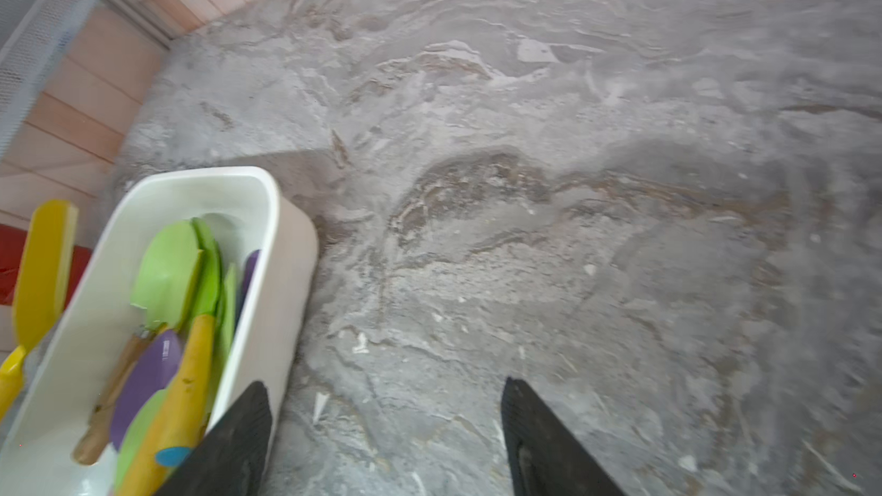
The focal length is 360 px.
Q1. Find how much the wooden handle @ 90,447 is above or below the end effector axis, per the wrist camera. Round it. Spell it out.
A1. Down twenty-three centimetres.

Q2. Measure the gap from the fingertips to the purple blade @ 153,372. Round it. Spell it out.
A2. Thirty-three centimetres.

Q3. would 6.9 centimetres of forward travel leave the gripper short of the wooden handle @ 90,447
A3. Yes.

